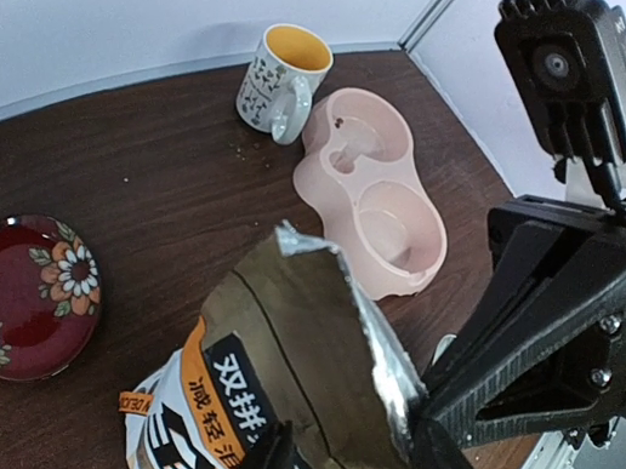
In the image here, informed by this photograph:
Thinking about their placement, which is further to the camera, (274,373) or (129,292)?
(129,292)

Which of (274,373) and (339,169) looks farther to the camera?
(339,169)

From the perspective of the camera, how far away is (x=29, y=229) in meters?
0.332

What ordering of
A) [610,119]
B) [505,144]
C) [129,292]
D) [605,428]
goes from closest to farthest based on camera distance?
[610,119] → [129,292] → [605,428] → [505,144]

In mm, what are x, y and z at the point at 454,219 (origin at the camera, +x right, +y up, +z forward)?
(216, 22, 600)

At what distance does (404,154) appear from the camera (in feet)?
1.769

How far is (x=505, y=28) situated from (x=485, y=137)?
75.6 cm

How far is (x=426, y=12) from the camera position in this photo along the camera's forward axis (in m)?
0.739

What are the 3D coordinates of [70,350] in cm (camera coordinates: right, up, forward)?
(-21.4, -10.1, 30.8)

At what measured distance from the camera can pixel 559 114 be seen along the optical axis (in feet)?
0.327

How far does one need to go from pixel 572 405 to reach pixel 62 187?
0.456 m

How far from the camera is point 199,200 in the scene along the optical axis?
44.1 centimetres

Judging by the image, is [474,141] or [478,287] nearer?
[478,287]

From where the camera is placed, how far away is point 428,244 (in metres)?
0.508

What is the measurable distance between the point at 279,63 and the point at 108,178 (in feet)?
0.735

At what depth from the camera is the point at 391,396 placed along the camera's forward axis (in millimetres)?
88

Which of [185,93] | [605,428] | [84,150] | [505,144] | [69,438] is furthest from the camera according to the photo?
[505,144]

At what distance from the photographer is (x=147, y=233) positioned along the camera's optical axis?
1.312ft

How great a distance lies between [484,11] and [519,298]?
76.8 cm

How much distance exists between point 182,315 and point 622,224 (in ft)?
1.197

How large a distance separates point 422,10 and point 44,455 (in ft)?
3.017

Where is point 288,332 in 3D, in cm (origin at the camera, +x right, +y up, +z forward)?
(-0.7, -2.5, 10.3)

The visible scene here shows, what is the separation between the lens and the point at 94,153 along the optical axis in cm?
41.0
